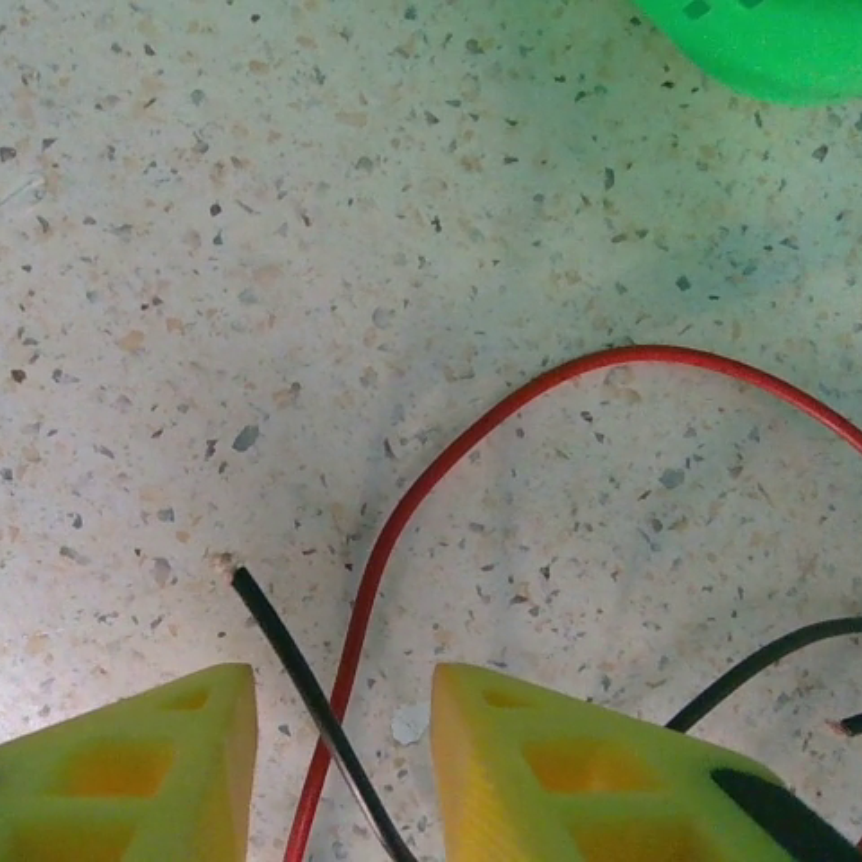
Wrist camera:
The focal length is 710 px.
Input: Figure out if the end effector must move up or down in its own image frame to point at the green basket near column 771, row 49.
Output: Up.
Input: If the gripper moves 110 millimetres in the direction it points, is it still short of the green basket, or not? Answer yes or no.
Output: No.
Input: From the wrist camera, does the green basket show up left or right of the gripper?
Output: Right.
